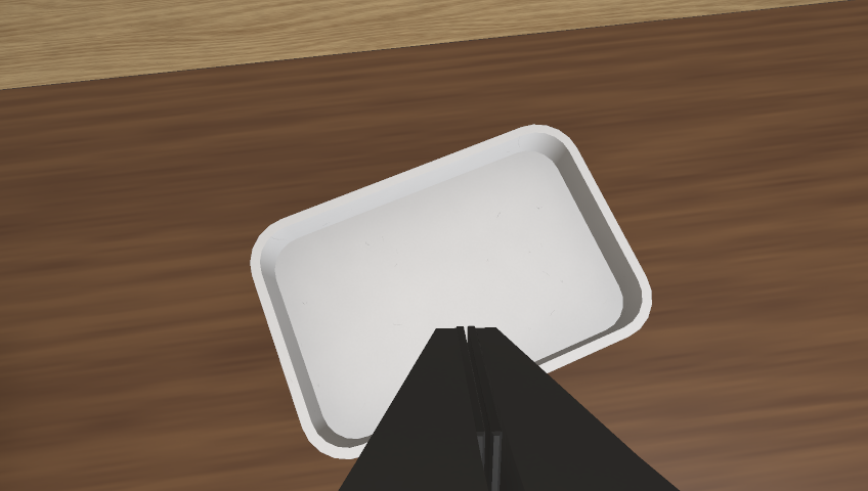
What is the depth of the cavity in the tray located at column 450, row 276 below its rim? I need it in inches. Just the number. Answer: 0.6
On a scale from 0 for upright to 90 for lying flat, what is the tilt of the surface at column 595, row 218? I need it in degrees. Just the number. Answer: 0
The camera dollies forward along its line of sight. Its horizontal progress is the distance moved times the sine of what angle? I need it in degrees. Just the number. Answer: 14
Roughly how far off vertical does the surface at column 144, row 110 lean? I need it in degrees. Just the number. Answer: 90
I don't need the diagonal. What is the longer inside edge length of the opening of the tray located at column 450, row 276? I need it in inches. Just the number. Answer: 4.7
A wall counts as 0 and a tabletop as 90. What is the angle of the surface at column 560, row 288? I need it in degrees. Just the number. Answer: 90
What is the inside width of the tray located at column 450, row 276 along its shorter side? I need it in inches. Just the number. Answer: 3.1
